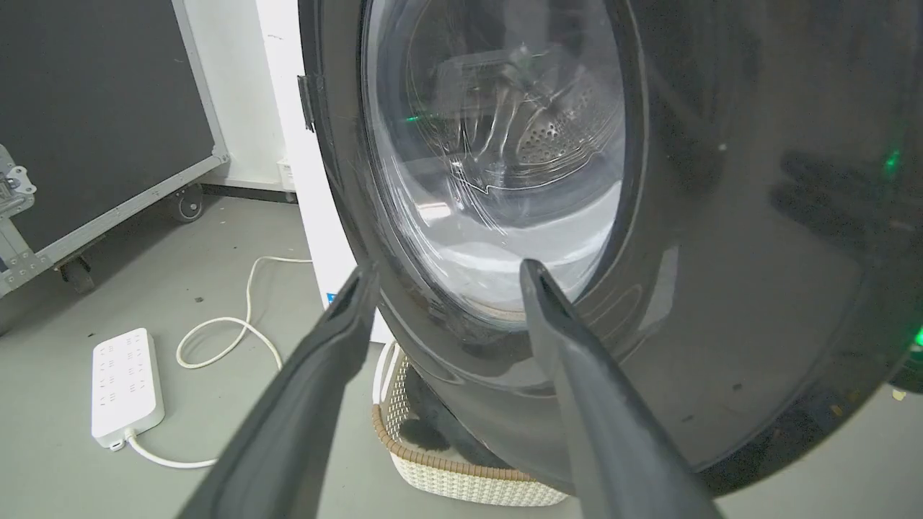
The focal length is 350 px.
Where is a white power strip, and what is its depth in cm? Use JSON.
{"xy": [126, 413], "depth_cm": 55.8}
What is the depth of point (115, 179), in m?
0.82
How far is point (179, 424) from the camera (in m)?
0.57
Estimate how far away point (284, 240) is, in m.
1.02
